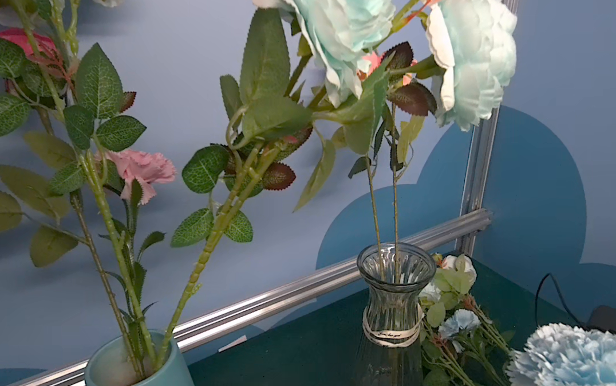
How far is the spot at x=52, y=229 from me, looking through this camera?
34.9 cm
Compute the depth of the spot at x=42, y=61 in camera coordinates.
32.8 cm
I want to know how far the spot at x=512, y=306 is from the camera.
66.0 cm
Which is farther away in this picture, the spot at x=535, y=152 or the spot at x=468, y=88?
The spot at x=535, y=152
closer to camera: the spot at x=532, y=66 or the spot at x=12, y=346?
The spot at x=12, y=346
